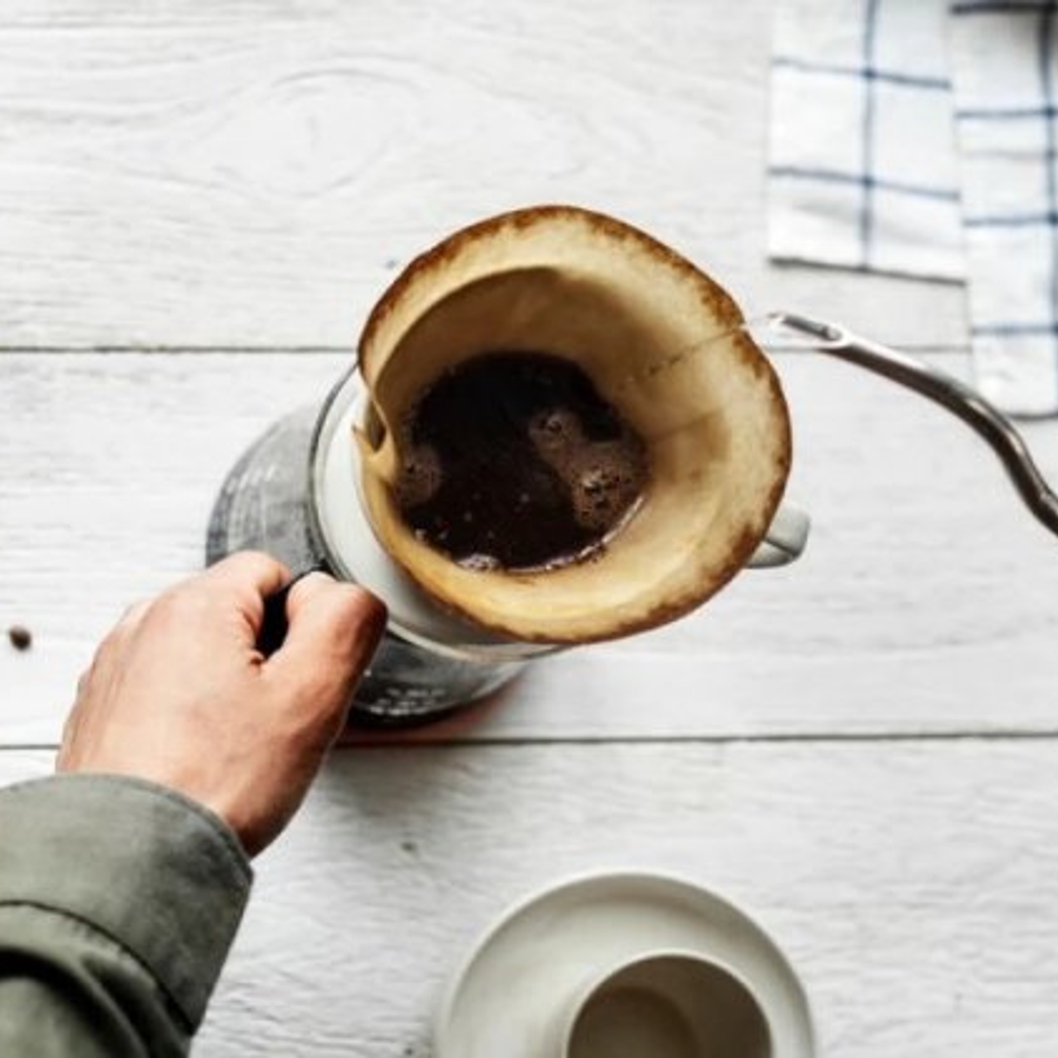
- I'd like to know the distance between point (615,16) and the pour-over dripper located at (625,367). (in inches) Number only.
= 9.8
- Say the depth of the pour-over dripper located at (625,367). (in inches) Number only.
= 37.4
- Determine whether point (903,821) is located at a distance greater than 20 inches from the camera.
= Yes.
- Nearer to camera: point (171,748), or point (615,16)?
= point (171,748)
